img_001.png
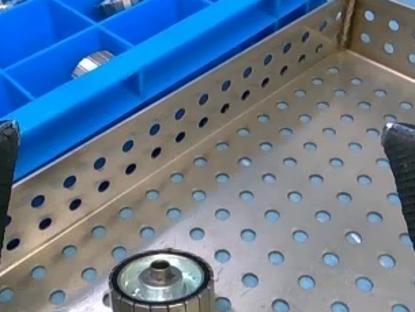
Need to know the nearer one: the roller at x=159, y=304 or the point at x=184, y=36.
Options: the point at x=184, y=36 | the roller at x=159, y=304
the roller at x=159, y=304
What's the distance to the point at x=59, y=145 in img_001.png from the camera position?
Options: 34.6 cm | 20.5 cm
20.5 cm
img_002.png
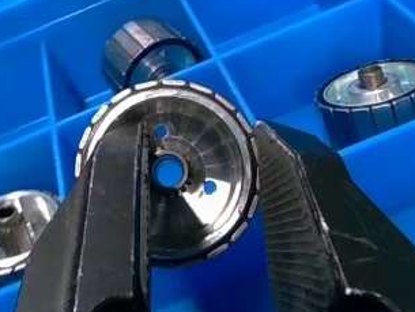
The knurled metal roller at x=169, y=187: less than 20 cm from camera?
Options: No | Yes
Yes
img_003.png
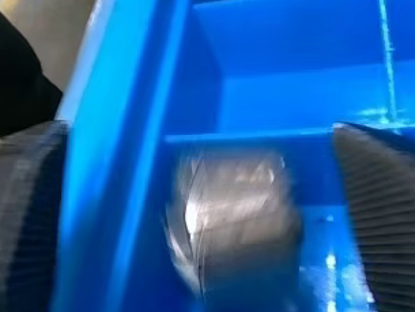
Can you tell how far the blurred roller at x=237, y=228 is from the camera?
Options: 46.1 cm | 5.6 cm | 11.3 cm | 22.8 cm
11.3 cm
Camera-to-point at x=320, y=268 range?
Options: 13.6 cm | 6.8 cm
13.6 cm
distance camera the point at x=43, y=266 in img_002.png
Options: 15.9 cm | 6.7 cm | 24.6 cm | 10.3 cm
6.7 cm
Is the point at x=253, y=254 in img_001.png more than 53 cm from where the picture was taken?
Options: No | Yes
No
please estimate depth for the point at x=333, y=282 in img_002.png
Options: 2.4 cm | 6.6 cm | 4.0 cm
6.6 cm
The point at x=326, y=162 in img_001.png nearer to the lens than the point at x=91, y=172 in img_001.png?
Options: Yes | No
No
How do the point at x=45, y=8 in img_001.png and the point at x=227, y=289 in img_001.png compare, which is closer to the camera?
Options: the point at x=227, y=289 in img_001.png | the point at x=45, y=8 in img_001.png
the point at x=227, y=289 in img_001.png
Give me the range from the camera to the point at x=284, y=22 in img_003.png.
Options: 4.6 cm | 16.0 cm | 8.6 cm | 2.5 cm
16.0 cm
